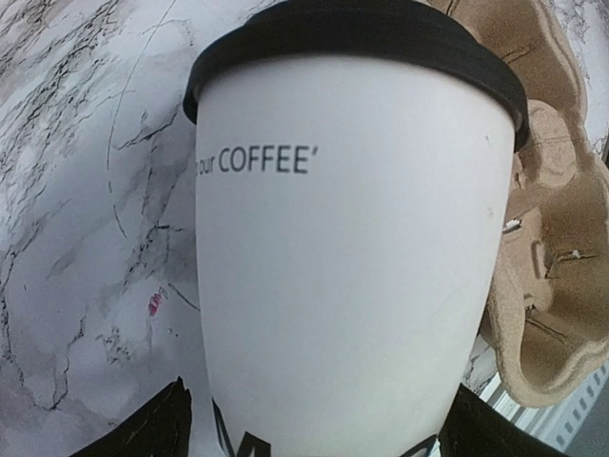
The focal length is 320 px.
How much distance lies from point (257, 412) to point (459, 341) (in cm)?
4.8

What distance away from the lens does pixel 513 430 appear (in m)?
0.057

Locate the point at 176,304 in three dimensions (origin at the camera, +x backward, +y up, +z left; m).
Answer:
(-0.114, -0.027, 0.052)

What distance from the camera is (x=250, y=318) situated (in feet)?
0.198

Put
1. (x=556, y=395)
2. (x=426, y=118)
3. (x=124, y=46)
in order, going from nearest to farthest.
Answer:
(x=426, y=118), (x=556, y=395), (x=124, y=46)

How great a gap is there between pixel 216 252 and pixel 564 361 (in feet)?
0.462

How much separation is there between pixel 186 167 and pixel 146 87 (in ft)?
0.144

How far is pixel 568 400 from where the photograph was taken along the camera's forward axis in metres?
0.149

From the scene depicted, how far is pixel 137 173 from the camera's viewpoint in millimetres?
115

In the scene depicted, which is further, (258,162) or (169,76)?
(169,76)

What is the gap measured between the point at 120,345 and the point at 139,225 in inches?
1.95

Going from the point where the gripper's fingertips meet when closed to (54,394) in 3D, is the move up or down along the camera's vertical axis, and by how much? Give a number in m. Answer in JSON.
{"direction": "down", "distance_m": 0.019}

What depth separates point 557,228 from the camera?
0.134 metres

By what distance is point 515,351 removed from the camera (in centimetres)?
9.0

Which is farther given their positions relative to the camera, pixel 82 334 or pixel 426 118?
pixel 82 334

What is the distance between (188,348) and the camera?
114 mm

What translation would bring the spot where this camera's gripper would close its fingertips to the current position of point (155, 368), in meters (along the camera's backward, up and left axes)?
(-0.018, 0.000, 0.063)

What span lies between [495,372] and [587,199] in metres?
0.098

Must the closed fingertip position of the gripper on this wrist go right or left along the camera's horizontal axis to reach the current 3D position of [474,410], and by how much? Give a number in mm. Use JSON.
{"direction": "right", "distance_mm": 42}

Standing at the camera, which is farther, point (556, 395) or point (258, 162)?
point (556, 395)

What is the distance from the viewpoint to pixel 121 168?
11.4 centimetres

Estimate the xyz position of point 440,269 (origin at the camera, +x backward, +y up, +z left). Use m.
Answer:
(-0.056, -0.006, -0.024)

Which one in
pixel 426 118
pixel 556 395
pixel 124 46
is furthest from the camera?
pixel 124 46

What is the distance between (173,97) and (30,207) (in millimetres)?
82

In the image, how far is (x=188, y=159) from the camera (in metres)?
0.119

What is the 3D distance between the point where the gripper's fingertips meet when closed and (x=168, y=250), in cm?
7.6

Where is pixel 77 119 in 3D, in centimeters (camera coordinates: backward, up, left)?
(-11.1, 5.2, 10.4)
